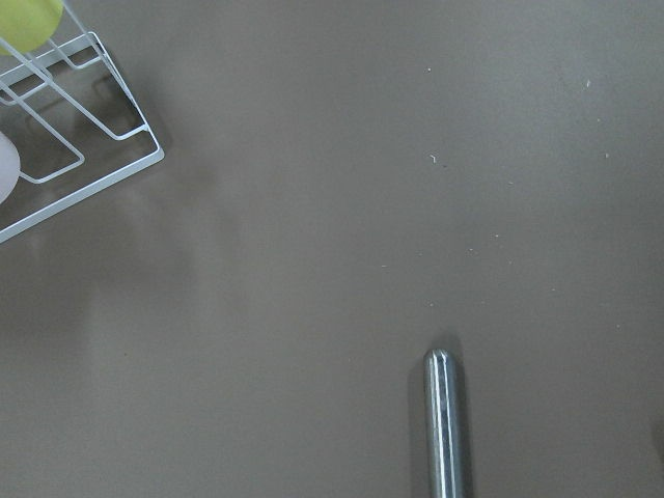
[request] Where along the depth axis is point <559, 368>, counting from the camera?
(a) 562 mm
(b) 833 mm
(c) 379 mm
[reply] (c) 379 mm
[request] What is the depth value of point <569, 39>?
(a) 444 mm
(b) 878 mm
[reply] (a) 444 mm
[request] Work out how far point <410, 46> is from the camera's viewpoint.
(a) 435 mm
(b) 855 mm
[reply] (a) 435 mm
[request] Looking at this photo, what's the depth of point <420, 90>?
(a) 425 mm
(b) 757 mm
[reply] (a) 425 mm
